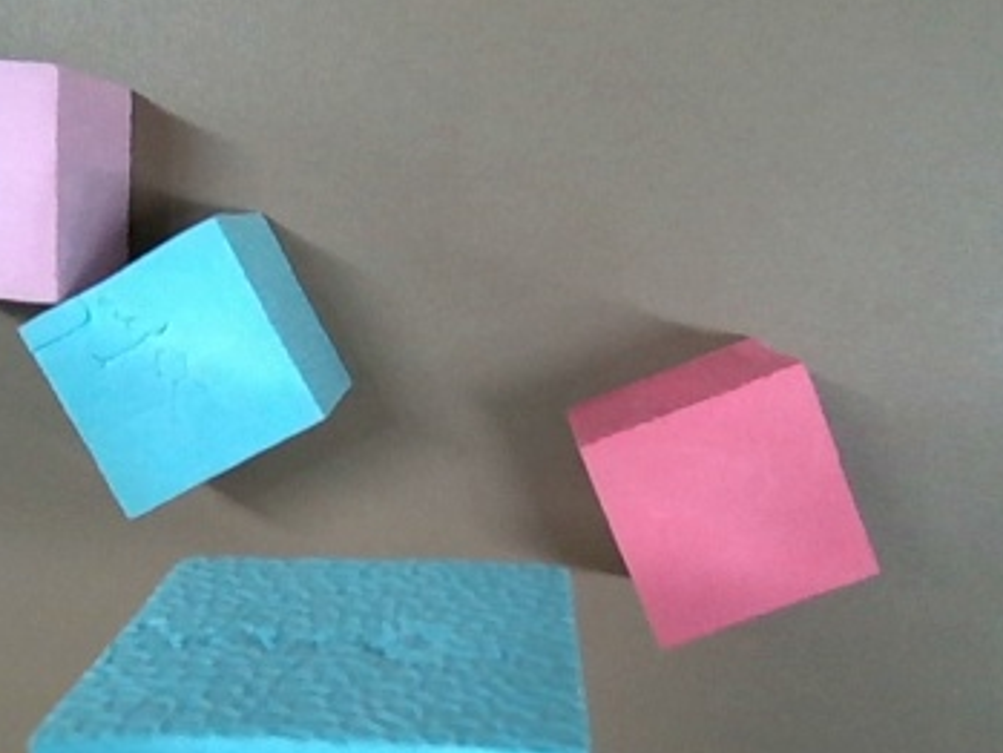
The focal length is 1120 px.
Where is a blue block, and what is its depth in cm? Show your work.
Pixel: (191, 357)
Opposite edges: (136, 263), (247, 457)
Apparent size = √((247 - 136)² + (457 - 263)²) = 224 px
Actual size ≈ 5.7 cm
Distance = focal length × actual size / apparent size = 1120 × 5.7 / 224 = 28.5 cm
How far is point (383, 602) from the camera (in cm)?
15.1
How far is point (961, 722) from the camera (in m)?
0.351
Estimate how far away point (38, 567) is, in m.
0.367
